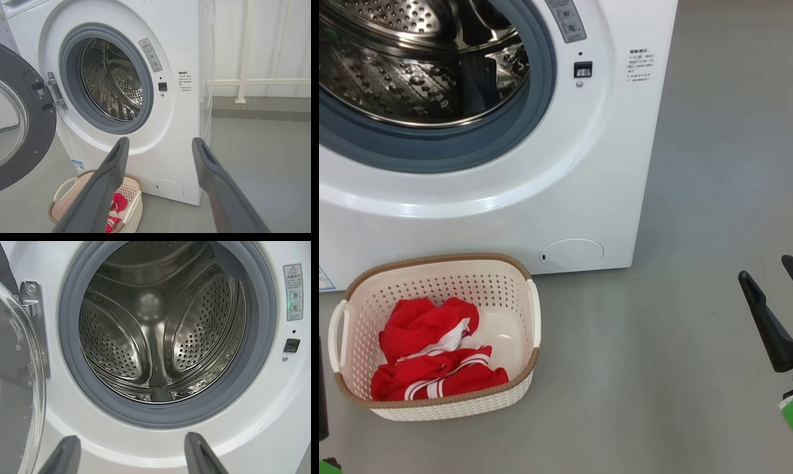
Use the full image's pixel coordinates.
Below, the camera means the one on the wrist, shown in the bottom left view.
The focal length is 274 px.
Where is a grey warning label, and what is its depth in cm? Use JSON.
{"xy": [293, 291], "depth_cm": 38.0}
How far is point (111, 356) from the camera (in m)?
0.73
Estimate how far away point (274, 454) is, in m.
0.50
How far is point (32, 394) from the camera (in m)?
0.27
